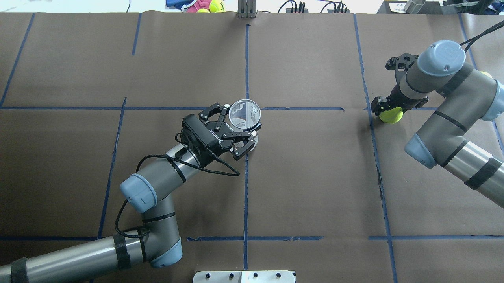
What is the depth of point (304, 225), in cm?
77.0
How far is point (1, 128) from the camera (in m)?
0.86
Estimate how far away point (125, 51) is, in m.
0.97
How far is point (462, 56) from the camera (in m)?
0.55
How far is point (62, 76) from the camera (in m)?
0.93
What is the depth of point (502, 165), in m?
0.53
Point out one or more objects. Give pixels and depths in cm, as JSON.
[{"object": "white tennis ball can", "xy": [244, 114], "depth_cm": 74.7}, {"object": "pink and blue toy pile", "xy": [186, 6], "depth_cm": 116.3}, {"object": "yellow ball among toys", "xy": [215, 6], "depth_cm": 111.3}, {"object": "aluminium frame post", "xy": [246, 8], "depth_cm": 99.0}]
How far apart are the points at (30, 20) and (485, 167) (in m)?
1.45
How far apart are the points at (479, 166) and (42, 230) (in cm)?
106.4
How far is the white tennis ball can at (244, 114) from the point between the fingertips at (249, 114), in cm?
7.1
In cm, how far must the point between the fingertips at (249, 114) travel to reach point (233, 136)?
8.4
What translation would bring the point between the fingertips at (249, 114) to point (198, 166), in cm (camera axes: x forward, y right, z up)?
-9.2, -10.7, -12.1
